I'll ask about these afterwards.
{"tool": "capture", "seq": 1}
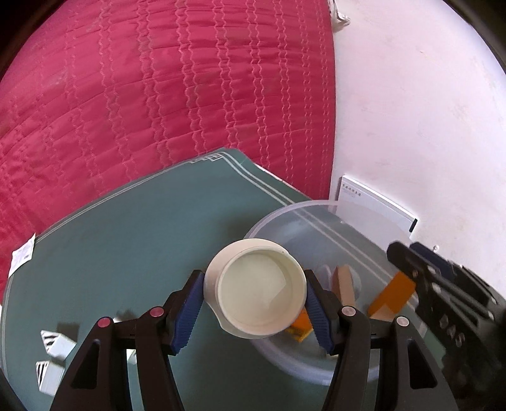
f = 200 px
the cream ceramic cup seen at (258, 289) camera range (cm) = 11
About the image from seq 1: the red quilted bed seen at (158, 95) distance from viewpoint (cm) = 35
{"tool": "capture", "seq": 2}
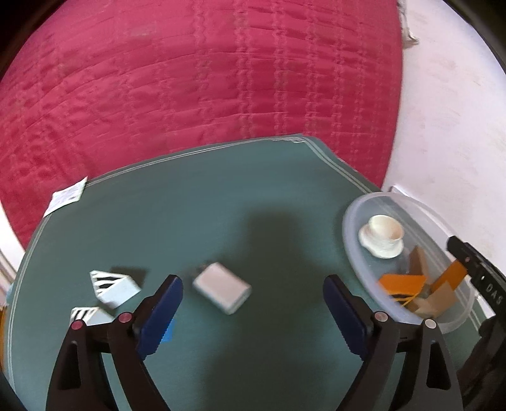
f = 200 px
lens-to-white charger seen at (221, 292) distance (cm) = 16
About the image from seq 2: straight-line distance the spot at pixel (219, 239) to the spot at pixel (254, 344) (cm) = 13
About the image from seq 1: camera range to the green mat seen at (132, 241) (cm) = 26
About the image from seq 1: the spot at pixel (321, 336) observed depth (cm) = 7
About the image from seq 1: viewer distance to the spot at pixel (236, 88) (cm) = 44
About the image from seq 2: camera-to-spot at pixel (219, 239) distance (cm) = 23
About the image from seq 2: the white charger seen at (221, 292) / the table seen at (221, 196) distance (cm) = 17
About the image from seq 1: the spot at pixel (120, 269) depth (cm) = 22
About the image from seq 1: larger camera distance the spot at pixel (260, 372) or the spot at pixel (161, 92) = spot at pixel (161, 92)
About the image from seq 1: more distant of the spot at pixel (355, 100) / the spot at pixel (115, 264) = spot at pixel (355, 100)
